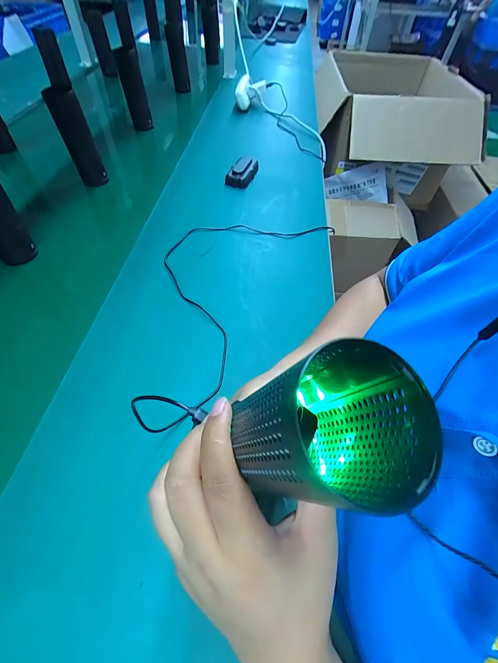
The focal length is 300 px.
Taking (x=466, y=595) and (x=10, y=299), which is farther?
(x=10, y=299)

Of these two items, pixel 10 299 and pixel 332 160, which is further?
pixel 332 160

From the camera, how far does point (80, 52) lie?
1102 mm

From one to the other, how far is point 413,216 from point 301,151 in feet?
2.057

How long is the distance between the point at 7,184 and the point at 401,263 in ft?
3.122

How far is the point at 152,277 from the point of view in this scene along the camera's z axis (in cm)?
48.1

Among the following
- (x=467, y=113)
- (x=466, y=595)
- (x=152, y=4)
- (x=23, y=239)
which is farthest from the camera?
(x=152, y=4)

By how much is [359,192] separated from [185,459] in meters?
1.056

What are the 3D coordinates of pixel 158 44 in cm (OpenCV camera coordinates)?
(-41.9, -133.2, 140.1)

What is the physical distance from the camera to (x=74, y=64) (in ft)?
3.715

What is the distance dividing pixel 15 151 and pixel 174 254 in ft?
1.906

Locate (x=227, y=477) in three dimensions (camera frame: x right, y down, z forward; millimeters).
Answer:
(-10, 68, 141)

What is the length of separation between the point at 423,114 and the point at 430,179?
0.753ft

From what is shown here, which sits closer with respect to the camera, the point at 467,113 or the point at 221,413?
the point at 221,413

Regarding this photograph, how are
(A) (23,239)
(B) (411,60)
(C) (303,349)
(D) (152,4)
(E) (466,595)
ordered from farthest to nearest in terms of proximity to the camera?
(D) (152,4) > (B) (411,60) > (A) (23,239) > (C) (303,349) > (E) (466,595)

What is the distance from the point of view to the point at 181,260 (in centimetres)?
50.8

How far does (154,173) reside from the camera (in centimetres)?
115.1

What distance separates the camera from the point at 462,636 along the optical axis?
0.453ft

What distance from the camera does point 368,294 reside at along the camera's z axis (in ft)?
1.258

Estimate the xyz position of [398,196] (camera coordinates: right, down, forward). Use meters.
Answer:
(0.540, -0.487, 1.094)

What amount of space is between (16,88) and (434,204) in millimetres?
1433

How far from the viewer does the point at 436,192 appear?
111.4 centimetres

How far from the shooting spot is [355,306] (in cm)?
37.3
